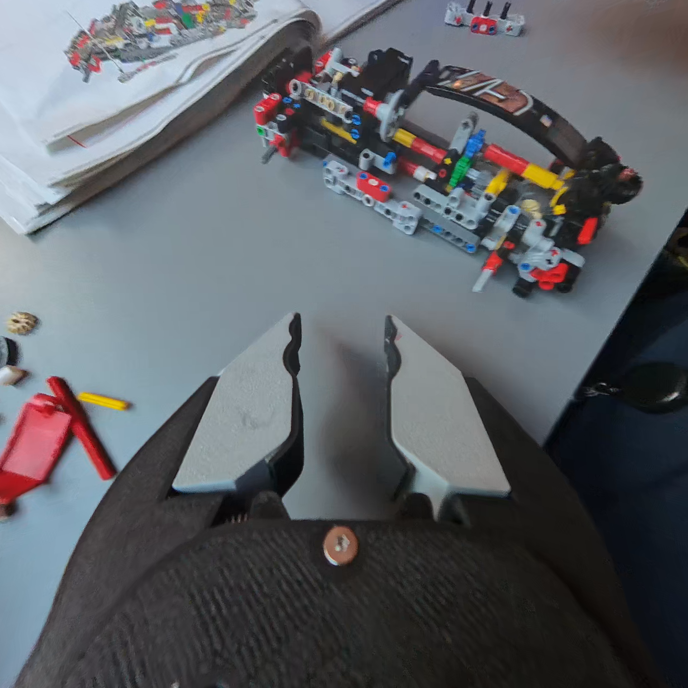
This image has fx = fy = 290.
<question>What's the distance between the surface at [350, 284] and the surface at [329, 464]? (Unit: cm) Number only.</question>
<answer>10.4</answer>
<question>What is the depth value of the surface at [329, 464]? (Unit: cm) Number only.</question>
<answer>14.6</answer>
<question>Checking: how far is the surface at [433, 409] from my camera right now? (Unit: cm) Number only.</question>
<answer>8.1</answer>
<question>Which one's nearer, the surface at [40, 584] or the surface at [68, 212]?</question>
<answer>surface at [40, 584]</answer>
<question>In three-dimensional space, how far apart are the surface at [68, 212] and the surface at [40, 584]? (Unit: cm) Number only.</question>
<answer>20.3</answer>
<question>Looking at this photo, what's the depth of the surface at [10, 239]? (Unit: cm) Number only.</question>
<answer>17.8</answer>
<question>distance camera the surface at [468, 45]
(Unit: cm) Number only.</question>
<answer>26.5</answer>
